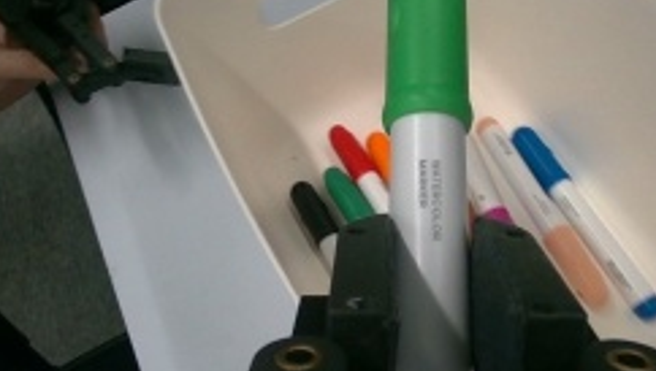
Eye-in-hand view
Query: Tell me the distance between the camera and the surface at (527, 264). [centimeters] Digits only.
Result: 8
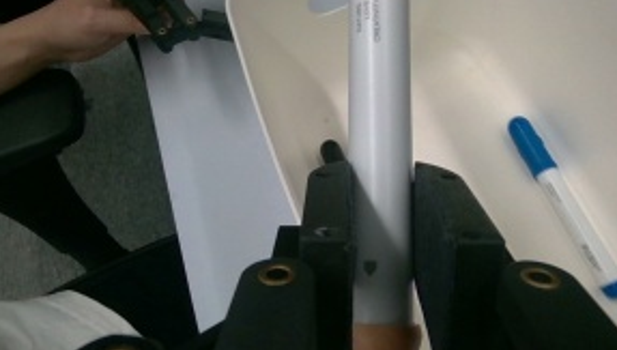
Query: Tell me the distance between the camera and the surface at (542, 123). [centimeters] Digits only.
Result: 32
